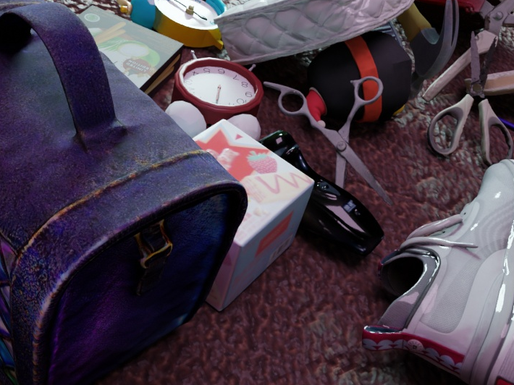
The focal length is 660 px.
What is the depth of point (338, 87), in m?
0.630
